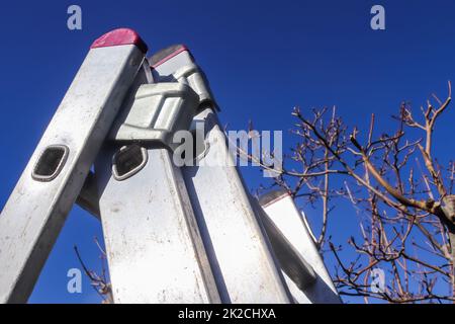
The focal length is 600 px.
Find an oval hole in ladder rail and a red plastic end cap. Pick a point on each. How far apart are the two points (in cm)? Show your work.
Oval hole in ladder rail: at (51, 163), depth ≈ 63.2 cm
Red plastic end cap: at (119, 39), depth ≈ 72.6 cm
Difference across the image ≈ 15.8 cm
Depth difference = 72.6 − 63.2 = 9.4 cm
Distance = √(difference across the image² + depth difference²) = √(15.8² + 9.4²) = 18.4 cm
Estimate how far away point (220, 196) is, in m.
0.65
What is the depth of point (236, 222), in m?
0.63
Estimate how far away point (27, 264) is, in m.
0.56
